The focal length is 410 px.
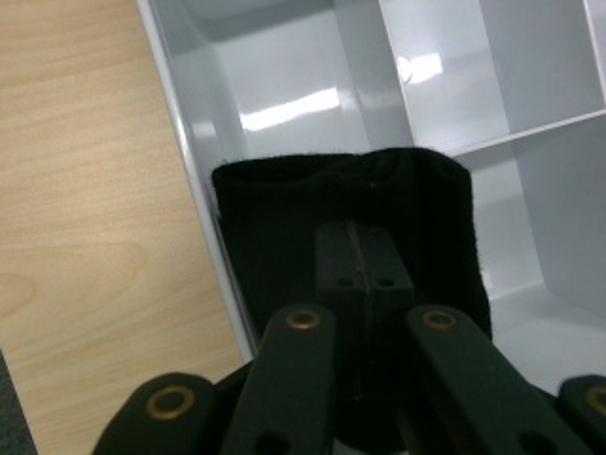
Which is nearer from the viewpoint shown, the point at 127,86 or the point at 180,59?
the point at 180,59

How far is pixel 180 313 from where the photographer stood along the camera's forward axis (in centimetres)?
17.9

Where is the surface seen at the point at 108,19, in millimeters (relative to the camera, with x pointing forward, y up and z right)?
(167, 84, -79)

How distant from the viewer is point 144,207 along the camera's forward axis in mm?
174

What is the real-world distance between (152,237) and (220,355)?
0.195 feet

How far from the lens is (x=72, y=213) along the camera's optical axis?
0.173 m

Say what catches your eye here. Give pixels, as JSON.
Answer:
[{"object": "black folded cloth", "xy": [286, 218]}, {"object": "grey divided box", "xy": [514, 133]}]

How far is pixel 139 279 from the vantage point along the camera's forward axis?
0.581 ft

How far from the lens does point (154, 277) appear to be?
0.177 meters

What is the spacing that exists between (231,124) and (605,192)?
13.6 centimetres

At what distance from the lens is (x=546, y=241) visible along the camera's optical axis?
6.78 inches

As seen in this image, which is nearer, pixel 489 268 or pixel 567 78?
pixel 567 78

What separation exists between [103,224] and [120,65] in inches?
2.60

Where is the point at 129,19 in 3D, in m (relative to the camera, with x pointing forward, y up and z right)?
(0.168, 0.085, -0.071)

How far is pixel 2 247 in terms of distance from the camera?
0.172 meters

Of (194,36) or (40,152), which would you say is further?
(40,152)

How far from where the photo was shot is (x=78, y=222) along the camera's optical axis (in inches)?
6.83

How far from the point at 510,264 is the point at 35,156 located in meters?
0.209
